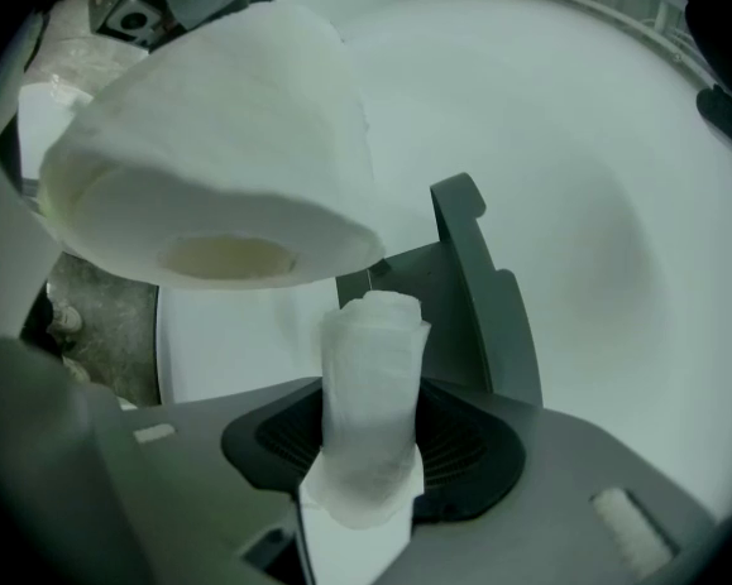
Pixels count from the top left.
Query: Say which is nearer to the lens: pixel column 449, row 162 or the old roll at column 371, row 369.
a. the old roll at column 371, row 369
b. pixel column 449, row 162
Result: a. the old roll at column 371, row 369
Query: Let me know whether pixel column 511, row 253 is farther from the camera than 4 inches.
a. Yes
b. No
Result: a. Yes
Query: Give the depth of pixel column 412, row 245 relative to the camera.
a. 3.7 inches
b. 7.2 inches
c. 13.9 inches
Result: b. 7.2 inches
